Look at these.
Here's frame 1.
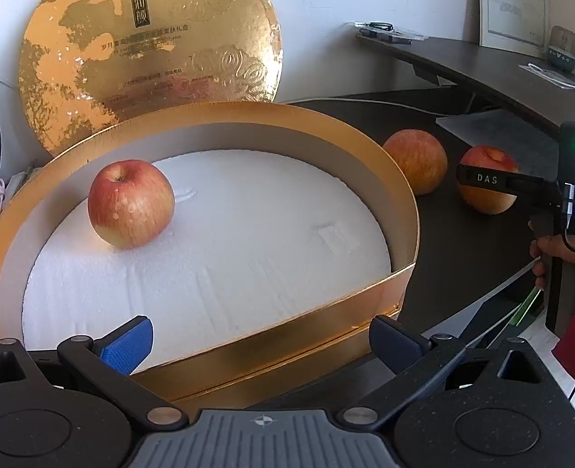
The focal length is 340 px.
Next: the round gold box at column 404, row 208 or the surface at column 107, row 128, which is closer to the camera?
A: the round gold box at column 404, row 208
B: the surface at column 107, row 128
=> A
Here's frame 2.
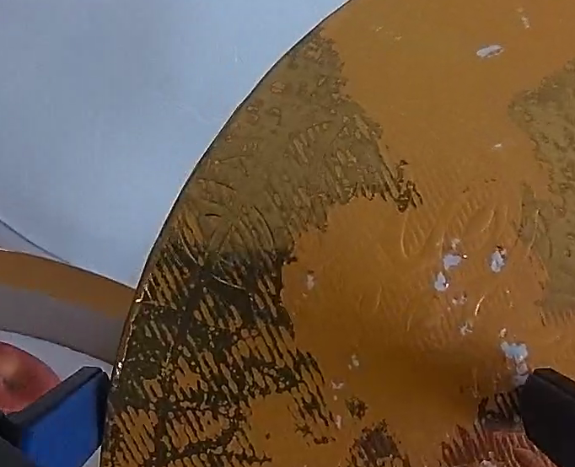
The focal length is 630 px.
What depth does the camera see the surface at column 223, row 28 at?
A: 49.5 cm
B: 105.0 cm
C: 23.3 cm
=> A
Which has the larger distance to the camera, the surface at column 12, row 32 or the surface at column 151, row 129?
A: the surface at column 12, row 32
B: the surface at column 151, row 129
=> B
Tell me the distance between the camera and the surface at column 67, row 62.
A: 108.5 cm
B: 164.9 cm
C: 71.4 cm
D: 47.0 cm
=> D
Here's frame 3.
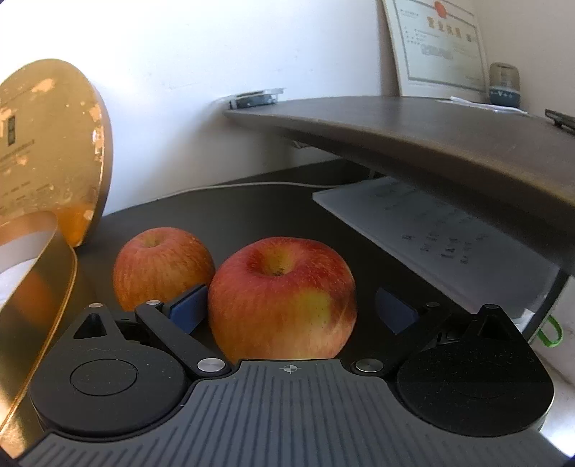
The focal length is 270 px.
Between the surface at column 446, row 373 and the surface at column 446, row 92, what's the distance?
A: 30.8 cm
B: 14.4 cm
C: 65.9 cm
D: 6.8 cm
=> C
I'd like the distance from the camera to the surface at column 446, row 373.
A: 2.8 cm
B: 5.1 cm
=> B
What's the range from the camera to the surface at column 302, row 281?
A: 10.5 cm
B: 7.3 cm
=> A
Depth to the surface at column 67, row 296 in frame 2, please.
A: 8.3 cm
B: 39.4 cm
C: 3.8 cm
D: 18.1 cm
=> B
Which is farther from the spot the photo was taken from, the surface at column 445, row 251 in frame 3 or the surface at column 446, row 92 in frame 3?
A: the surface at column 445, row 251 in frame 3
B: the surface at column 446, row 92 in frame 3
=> B
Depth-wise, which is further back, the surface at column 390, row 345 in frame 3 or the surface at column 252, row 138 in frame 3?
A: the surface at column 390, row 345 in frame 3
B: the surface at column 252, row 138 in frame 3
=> B
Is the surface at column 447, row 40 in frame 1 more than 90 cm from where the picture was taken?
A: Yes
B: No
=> B
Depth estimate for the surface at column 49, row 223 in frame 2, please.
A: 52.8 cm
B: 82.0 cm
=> A
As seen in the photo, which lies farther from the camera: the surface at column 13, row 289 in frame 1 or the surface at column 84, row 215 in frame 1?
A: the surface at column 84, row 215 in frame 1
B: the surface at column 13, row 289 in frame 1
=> A
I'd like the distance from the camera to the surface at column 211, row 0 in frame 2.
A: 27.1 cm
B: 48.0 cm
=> B
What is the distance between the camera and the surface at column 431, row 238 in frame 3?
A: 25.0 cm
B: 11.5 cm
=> A
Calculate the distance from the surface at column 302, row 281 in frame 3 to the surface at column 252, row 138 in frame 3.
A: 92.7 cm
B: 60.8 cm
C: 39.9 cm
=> C
